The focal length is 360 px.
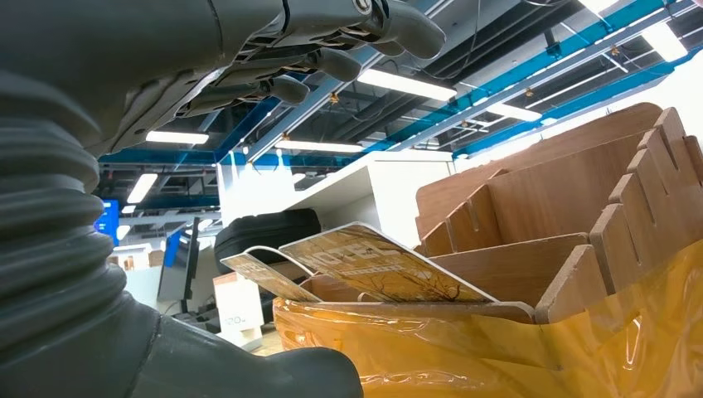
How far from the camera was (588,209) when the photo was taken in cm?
18.6

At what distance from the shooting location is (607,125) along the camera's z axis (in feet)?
0.620
